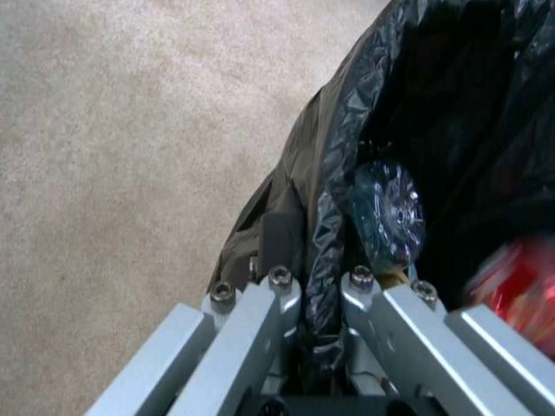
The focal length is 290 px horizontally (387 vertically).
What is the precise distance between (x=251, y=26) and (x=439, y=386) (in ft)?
2.954

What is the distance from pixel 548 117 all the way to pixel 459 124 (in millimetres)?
43

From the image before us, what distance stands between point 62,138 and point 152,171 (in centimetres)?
15.4

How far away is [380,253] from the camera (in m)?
0.170

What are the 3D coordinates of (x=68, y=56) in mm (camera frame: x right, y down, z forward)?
(-422, -230, 571)

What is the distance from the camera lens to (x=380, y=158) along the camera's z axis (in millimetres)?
192

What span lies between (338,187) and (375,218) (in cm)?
8.1

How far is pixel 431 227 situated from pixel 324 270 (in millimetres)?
143

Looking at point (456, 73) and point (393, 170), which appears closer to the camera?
point (456, 73)

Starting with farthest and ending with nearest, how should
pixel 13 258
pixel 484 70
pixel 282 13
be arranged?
pixel 282 13 → pixel 13 258 → pixel 484 70

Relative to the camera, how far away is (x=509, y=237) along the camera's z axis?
185 millimetres

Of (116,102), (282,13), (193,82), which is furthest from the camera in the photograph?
(282,13)

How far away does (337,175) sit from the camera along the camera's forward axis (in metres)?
0.100

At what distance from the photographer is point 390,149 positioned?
0.627 feet

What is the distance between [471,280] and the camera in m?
0.202

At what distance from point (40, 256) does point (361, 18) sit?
1171 mm

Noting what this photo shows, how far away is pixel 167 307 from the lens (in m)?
0.444

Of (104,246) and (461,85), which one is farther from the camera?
(104,246)

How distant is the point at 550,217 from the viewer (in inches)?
6.94

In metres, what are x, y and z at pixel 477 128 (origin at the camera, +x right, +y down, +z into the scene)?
(0.120, -0.036, 0.171)

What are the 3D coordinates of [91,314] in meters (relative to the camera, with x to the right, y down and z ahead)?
(-0.265, 0.114, 0.405)

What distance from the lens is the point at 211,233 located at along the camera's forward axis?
0.521 m

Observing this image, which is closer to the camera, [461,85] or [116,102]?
[461,85]
